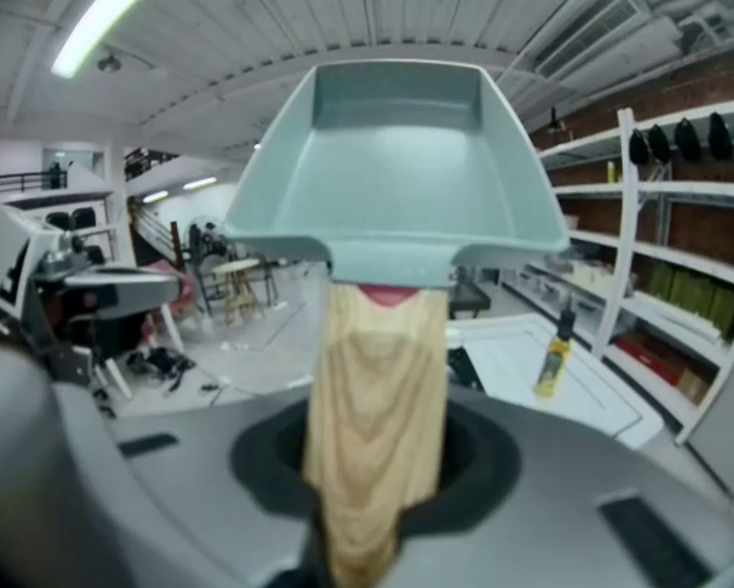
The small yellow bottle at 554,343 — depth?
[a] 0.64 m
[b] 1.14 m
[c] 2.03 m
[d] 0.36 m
d

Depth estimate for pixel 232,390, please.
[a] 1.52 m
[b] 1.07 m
a

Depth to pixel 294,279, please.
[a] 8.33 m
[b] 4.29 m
b

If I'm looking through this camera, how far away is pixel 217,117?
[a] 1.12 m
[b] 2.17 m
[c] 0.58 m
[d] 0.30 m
b

